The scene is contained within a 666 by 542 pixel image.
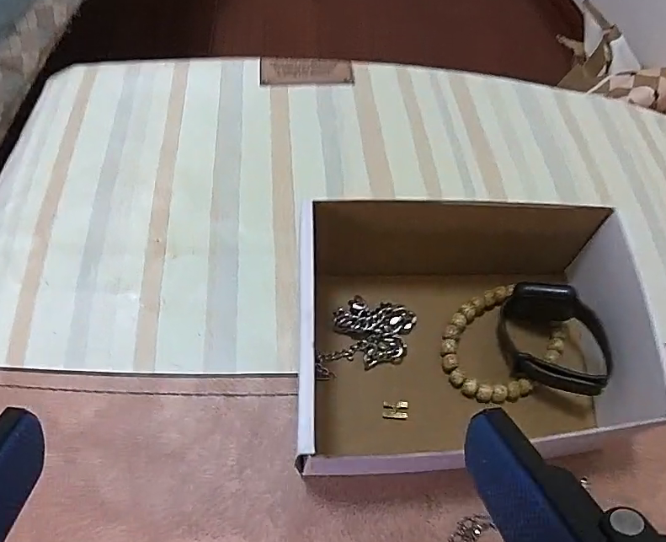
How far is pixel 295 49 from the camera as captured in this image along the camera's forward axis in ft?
3.617

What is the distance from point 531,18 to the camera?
4.178 ft

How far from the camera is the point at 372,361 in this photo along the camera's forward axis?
0.279 meters

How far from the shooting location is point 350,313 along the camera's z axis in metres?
0.287

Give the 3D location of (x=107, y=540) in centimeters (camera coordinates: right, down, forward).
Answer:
(-11.0, 14.0, 22.0)

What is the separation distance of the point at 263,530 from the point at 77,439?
11.2 cm

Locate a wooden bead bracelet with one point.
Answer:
[467, 356]

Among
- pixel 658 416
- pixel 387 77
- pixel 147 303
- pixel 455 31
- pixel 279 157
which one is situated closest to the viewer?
pixel 658 416

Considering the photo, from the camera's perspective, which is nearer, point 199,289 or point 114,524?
point 114,524

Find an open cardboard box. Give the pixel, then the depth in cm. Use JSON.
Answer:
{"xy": [631, 278], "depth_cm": 24.3}

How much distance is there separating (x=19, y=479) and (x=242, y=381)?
19.0 cm

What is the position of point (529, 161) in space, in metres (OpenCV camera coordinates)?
(0.151, -0.081, 0.367)

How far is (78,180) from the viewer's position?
32.9 cm

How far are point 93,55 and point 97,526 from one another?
1152 mm

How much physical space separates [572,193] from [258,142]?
0.235 m

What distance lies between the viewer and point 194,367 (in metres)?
0.272

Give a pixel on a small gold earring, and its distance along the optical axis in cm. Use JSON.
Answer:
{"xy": [393, 409], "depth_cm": 26.8}

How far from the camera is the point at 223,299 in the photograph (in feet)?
0.964

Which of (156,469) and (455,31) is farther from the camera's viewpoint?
(455,31)

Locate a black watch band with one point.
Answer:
(556,335)

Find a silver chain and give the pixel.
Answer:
[370, 330]

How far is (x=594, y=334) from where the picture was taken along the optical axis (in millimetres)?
263
